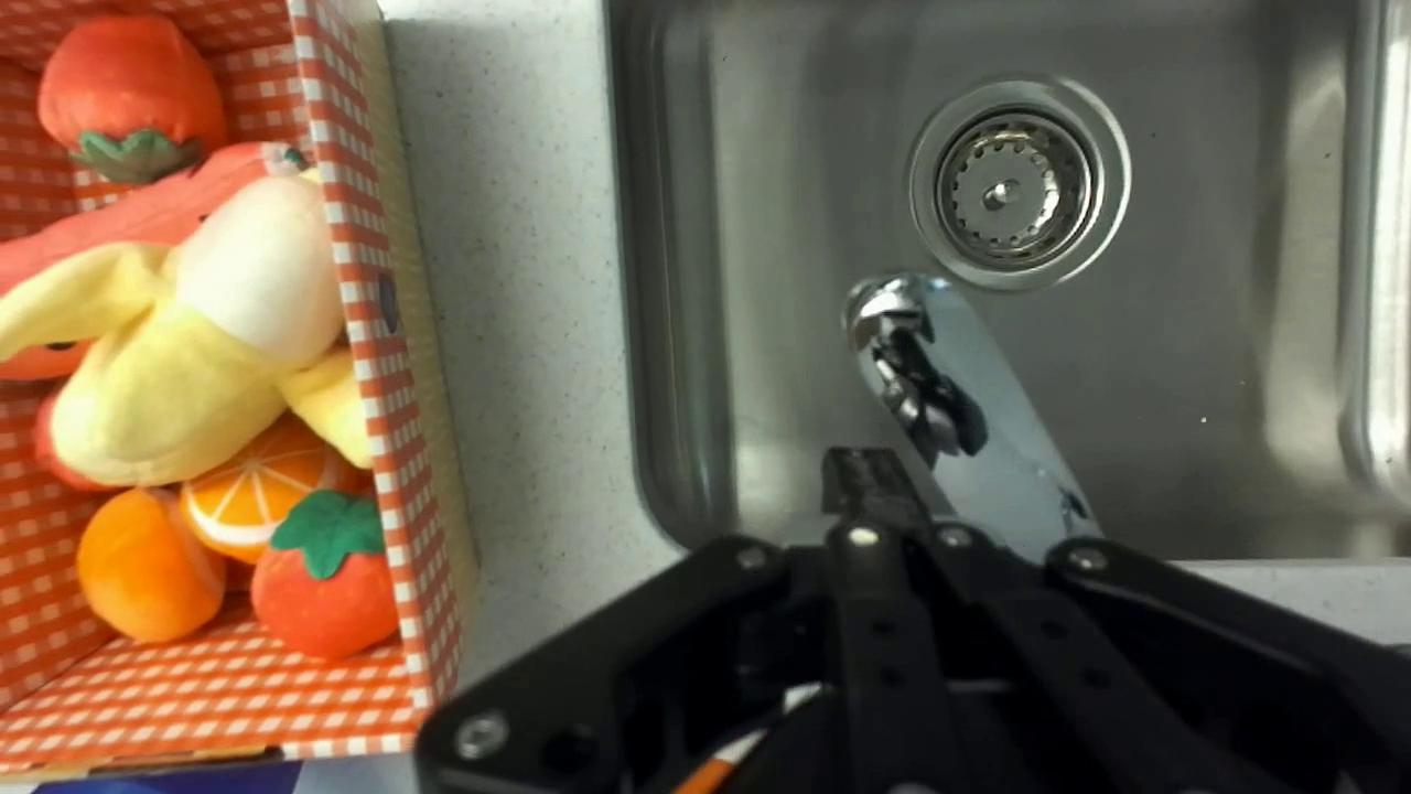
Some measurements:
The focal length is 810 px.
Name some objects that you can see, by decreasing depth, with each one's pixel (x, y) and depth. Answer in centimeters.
1. metal sink strainer: [1015, 184]; 45.3 cm
2. stainless steel sink: [1183, 227]; 43.5 cm
3. orange plush fruit: [141, 569]; 28.1 cm
4. red plush tomato: [45, 453]; 28.0 cm
5. orange plush fruit: [235, 508]; 27.8 cm
6. orange checkered box: [78, 697]; 27.7 cm
7. red plush carrot: [167, 211]; 27.1 cm
8. red plush carrot: [131, 99]; 26.1 cm
9. red plush tomato: [322, 586]; 25.1 cm
10. plush banana toy: [201, 344]; 23.4 cm
11. chrome faucet: [918, 344]; 17.0 cm

